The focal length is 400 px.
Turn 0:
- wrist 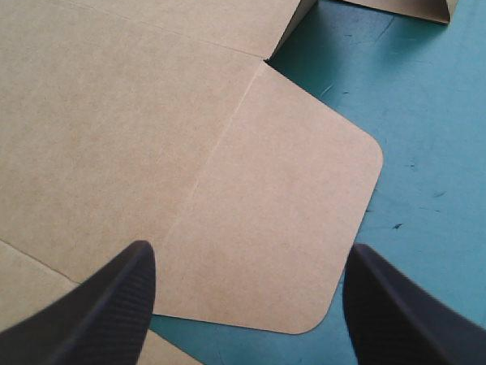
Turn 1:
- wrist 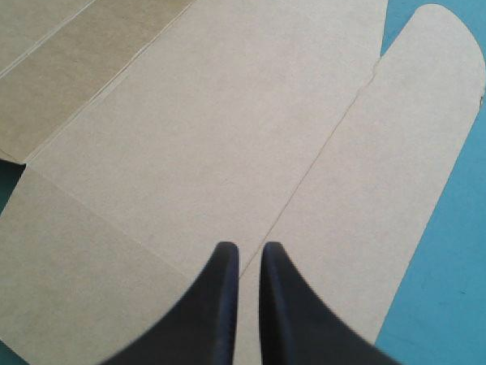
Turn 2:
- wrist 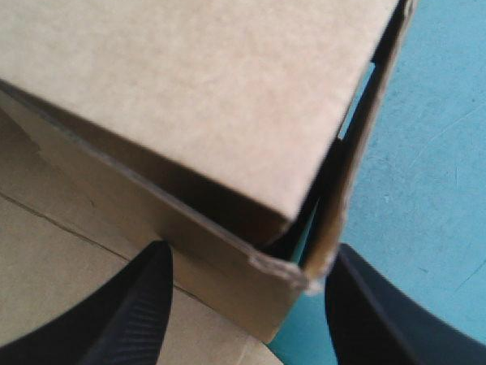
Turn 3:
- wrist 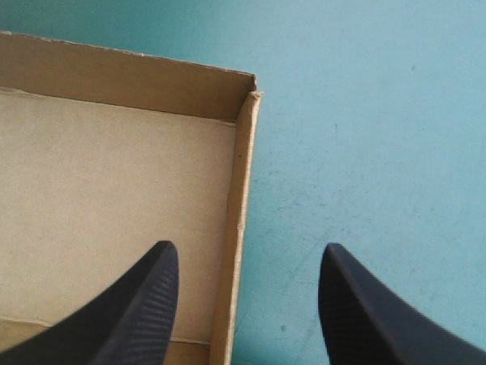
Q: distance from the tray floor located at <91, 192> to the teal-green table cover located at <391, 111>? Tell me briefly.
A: About 256 mm, straight-line.
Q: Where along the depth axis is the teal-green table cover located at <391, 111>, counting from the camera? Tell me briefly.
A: Close to 339 mm.
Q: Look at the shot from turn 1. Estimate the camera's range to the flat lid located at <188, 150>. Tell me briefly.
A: About 337 mm.
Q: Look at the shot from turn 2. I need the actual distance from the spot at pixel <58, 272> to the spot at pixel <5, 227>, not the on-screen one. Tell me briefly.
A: I'd say 50 mm.
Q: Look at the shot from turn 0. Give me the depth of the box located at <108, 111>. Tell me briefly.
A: 291 mm, roughly.
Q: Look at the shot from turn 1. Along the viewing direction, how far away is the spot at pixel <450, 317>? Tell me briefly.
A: 289 mm, roughly.
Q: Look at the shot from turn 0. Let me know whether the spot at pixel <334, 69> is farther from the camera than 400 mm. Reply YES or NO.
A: NO
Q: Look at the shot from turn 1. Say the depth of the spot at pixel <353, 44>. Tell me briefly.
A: It's 393 mm away.
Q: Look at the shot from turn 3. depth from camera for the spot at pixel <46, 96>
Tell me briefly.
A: Around 322 mm.
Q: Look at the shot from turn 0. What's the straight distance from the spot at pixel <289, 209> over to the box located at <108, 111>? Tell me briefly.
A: 150 mm or so.
